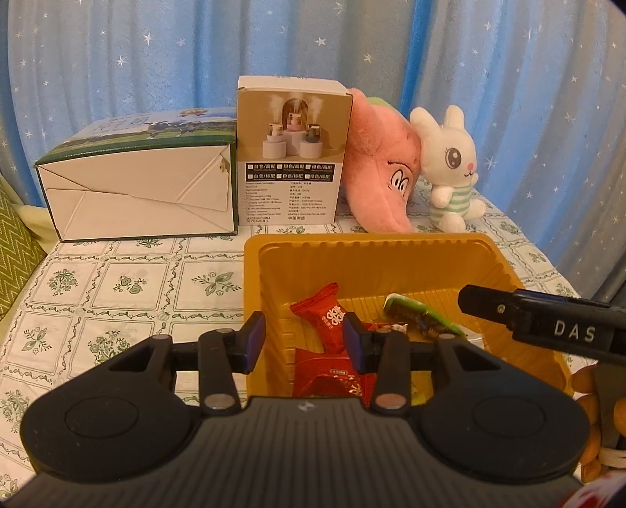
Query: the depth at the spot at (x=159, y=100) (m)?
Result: That's 0.555 m.
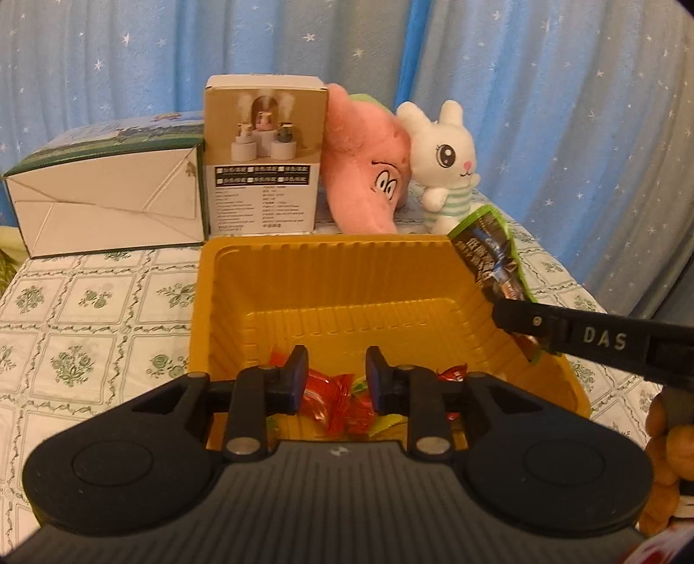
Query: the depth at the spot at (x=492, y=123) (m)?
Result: That's 0.598 m.
